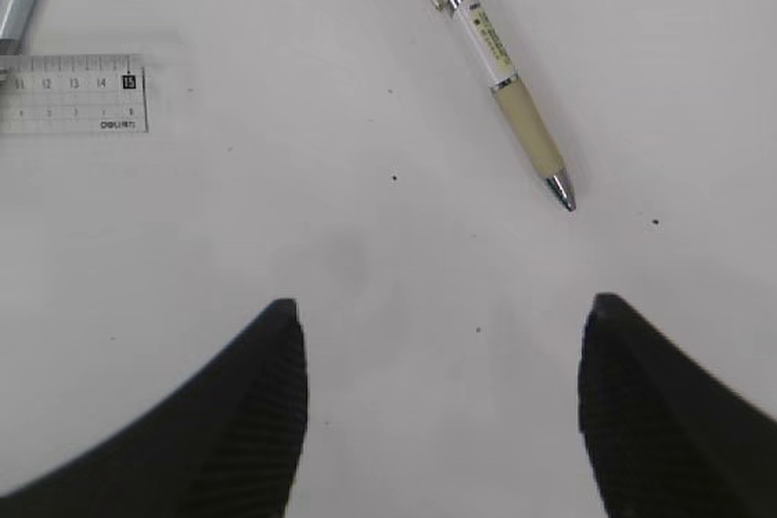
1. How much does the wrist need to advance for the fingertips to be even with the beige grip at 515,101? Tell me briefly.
13.4 centimetres more.
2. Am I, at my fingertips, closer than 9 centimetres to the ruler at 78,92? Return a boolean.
false
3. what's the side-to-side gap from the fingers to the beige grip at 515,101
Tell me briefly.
Should be 3.0 centimetres right.
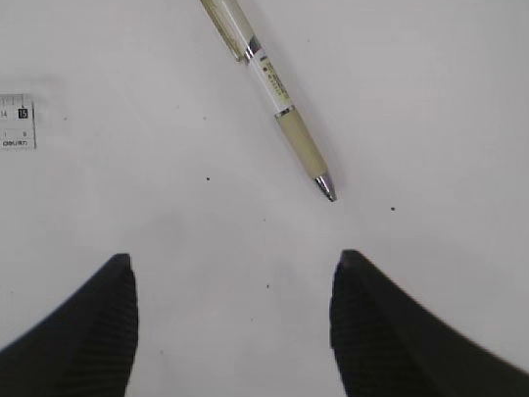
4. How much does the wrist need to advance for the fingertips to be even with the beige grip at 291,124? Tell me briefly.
13.3 centimetres more.
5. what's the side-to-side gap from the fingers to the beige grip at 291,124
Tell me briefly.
Should be 3.3 centimetres right.
